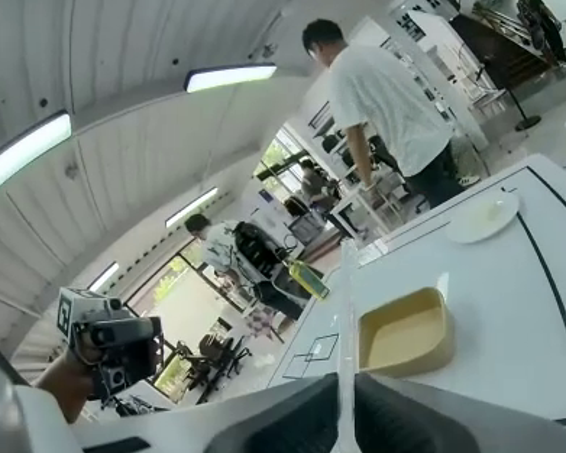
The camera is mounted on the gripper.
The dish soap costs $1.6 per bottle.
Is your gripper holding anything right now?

No, my dark gripper fingers don't appear to be holding anything.

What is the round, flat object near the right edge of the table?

A white plate.

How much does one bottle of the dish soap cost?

One bottle of the dish soap costs $1.6.

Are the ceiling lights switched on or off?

The ceiling lights are switched on.

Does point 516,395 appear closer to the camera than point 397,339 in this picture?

Yes.

